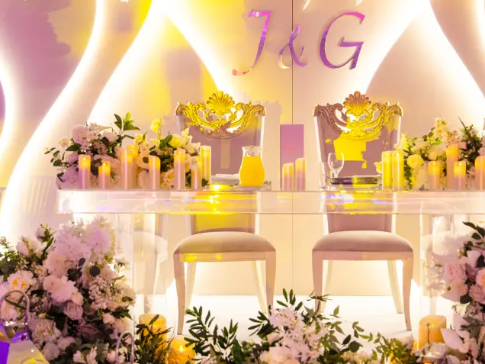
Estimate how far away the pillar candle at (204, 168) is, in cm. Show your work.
Edge pixels: (204, 145), (205, 187)
Physical size ≈ 17.6 cm
Size in pixels = √((205 - 204)² + (187 - 145)²) = 42 px
Focal length ≈ 750 px
Distance from the camera = focal length × physical size / size in pixels = 750 × 17.6 / 42 = 314.3 cm
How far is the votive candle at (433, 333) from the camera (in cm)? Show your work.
Edge pixels: (445, 317), (418, 348)
Physical size ≈ 13.2 cm
Size in pixels = √((445 - 418)² + (348 - 317)²) = 41 px
Distance from the camera = focal length × physical size / size in pixels = 750 × 13.2 / 41 = 241.5 cm
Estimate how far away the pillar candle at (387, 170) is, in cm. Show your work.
Edge pixels: (387, 151), (386, 190)
Physical size ≈ 15.9 cm
Size in pixels = √((387 - 386)² + (190 - 151)²) = 39 px
Distance from the camera = focal length × physical size / size in pixels = 750 × 15.9 / 39 = 305.8 cm
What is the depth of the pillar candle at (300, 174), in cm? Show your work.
Edge pixels: (300, 157), (300, 191)
Physical size ≈ 13.4 cm
Size in pixels = 191 - 157 = 34 px
Distance from the camera = focal length × physical size / size in pixels = 750 × 13.4 / 34 = 295.6 cm
